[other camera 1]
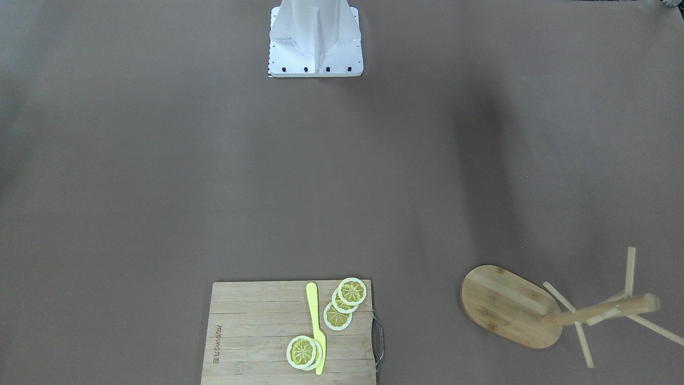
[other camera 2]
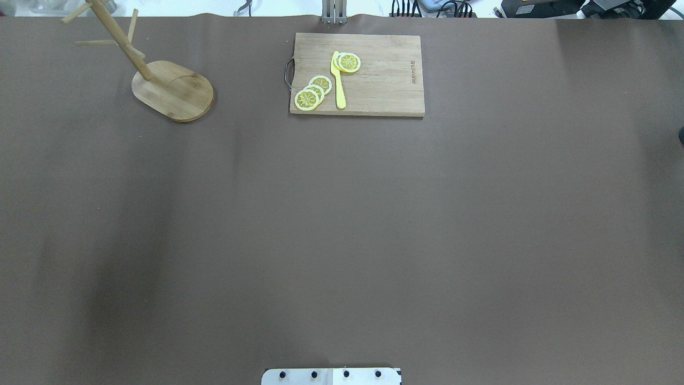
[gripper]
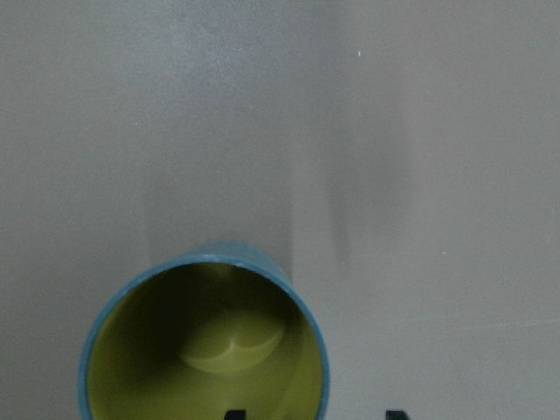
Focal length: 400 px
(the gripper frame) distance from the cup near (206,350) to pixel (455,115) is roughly 19.7cm
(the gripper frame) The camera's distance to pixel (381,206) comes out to 23.4cm.
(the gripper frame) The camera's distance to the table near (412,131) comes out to 23.5cm.
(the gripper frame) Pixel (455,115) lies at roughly 23.7cm from the camera.
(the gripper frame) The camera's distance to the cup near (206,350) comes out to 22.6cm.
